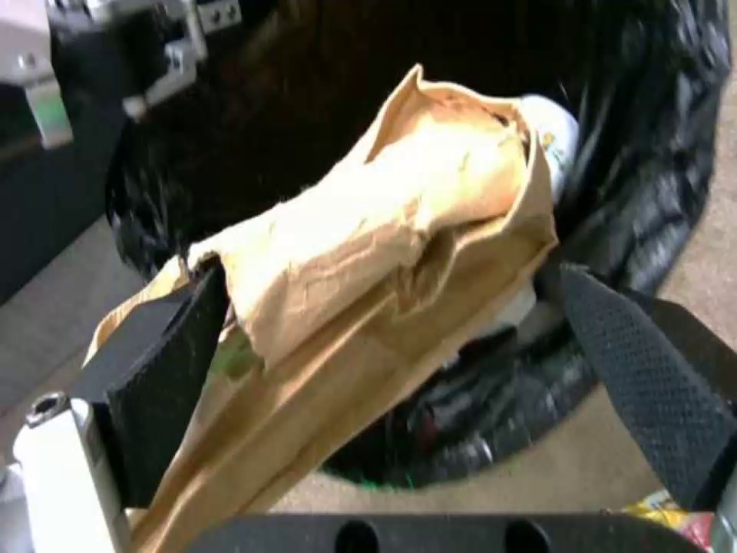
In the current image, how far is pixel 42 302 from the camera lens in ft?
1.86

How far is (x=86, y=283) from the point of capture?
0.58 meters

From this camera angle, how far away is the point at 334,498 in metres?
0.39

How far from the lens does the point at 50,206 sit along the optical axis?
0.50 meters

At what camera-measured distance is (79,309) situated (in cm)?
60.9

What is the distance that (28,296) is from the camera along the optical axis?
1.797 feet

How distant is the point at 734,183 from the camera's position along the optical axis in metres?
0.39

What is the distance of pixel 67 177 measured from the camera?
1.618 ft

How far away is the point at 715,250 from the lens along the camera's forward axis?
1.210ft
